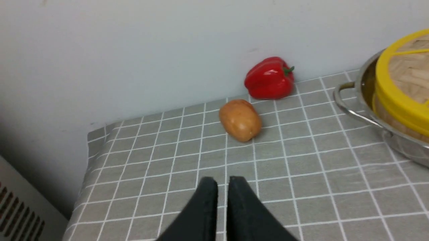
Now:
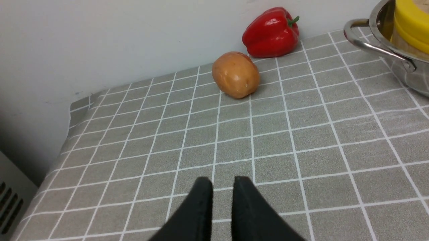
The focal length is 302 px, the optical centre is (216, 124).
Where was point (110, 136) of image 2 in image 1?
[129, 172]
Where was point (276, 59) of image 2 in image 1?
[274, 102]
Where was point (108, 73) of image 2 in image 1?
[122, 107]
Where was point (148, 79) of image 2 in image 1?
[159, 113]
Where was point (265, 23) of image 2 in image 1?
[264, 73]
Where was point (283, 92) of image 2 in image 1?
[282, 138]
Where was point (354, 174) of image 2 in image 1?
[342, 223]
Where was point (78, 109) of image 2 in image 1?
[95, 140]
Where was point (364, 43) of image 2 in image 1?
[349, 110]
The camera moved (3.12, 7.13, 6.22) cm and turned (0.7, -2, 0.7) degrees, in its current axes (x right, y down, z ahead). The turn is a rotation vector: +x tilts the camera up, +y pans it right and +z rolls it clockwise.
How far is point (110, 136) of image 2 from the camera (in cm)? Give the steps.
Match in image 1: (129, 172)
Lens distortion: small
Corrected for the turn = (129, 172) rotated by (-0.7, 2, -0.7) degrees = (141, 176)
Shift in y = 176 - 136 = 40 px
Pixels from centre = 176 - 124 = 52 px
Depth = (focal length * move down - pixels from centre * move ahead) / shift = (302 * 7.13 - 52 * 6.22) / 40 = (2153.26 - 323.44) / 40 = 1829.82 / 40 = 45.7 cm
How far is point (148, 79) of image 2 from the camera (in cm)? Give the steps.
Match in image 1: (159, 113)
Lens distortion: small
Corrected for the turn = (159, 113) rotated by (-0.7, 2, -0.7) degrees = (170, 117)
Shift in y = 117 - 79 = 38 px
Pixels from centre = 117 - 124 = -7 px
Depth = (focal length * move down - pixels from centre * move ahead) / shift = (302 * 7.13 - (-7) * 6.22) / 38 = (2153.26 - (-43.54)) / 38 = 2196.8 / 38 = 57.8 cm
